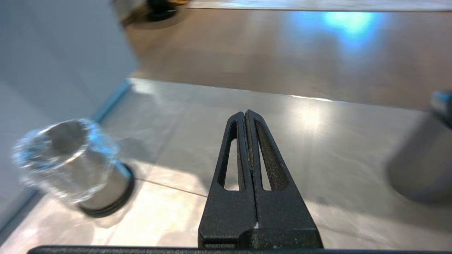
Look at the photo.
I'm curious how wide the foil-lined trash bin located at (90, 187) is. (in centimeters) Approx. 23.1 cm
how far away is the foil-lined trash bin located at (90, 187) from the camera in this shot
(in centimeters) Approx. 64.0 cm
